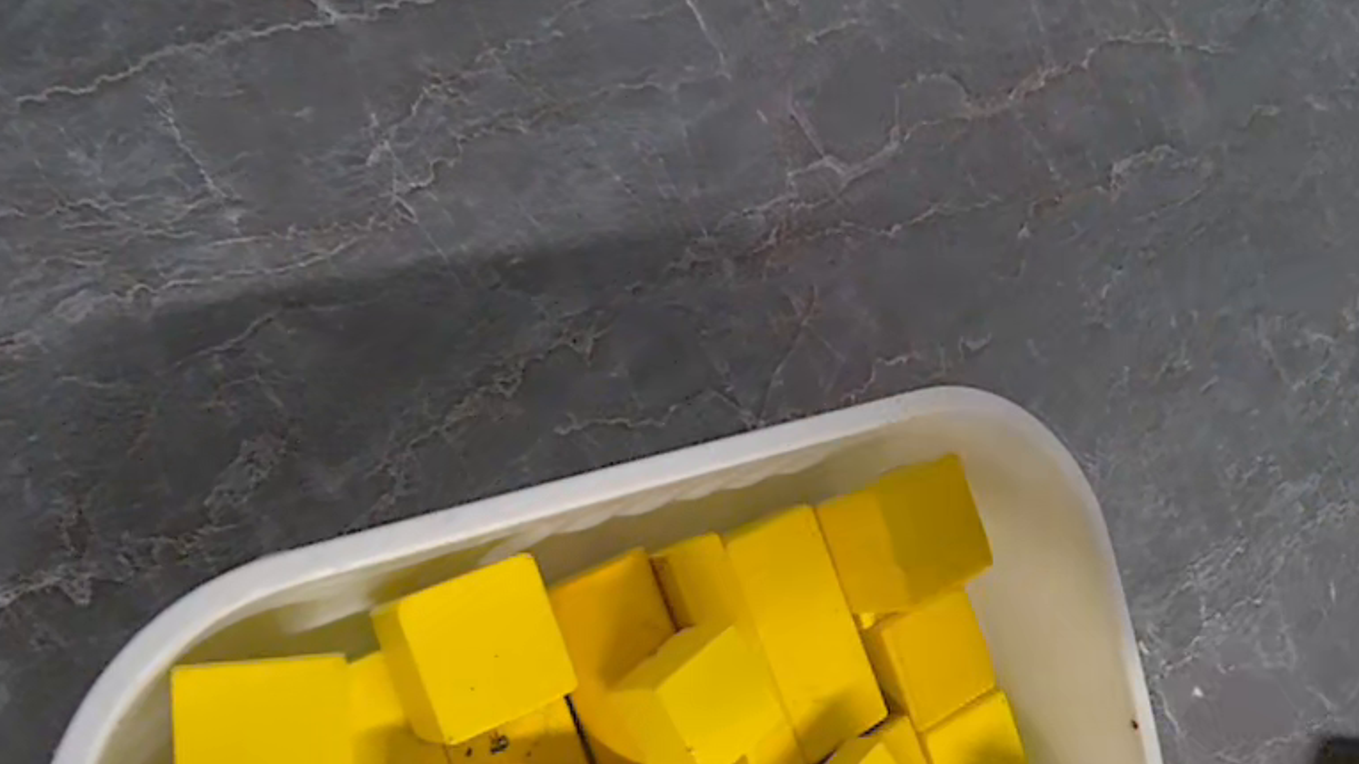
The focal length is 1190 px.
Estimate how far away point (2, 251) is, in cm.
24.6
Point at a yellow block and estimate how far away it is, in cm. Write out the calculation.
Position in the image: (473, 635)
Endpoints: (397, 681), (557, 622)
Apparent size = sqrt((557 - 397)**2 + (681 - 622)**2) = 171 px
Physical size ~ 3.4 cm
Distance = focal length * physical size / apparent size = 1190 * 3.4 / 171 = 23.7 cm
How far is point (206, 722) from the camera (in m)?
0.219
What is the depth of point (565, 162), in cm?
31.3
